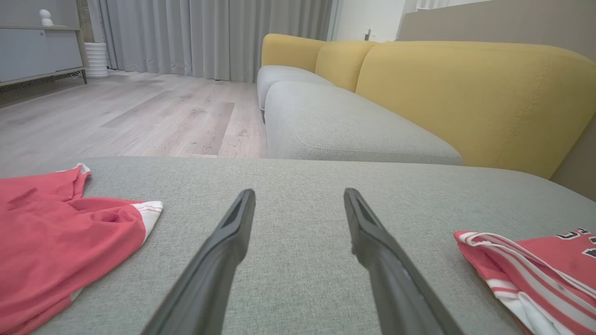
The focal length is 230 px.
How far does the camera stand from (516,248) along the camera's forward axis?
0.629 feet

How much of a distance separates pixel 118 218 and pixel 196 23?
3597 millimetres

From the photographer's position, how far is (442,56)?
2.877 ft

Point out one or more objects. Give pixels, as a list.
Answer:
- low grey cabinet (37,56)

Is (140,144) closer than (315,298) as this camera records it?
No

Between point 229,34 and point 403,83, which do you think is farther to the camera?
point 229,34

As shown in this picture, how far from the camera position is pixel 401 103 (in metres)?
1.08

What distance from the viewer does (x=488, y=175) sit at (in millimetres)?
459

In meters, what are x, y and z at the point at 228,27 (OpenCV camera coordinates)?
(-0.919, -2.000, 2.995)

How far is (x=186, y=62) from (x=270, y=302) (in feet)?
12.24

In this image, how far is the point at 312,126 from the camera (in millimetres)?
672

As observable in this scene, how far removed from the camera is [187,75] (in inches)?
126.87

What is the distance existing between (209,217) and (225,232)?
0.17 metres

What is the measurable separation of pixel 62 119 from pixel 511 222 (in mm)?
2058

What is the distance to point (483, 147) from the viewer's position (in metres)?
0.69

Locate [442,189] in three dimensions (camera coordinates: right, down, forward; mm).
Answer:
(228, 19, 355)

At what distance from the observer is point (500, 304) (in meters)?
0.19

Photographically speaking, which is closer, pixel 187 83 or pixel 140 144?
pixel 140 144
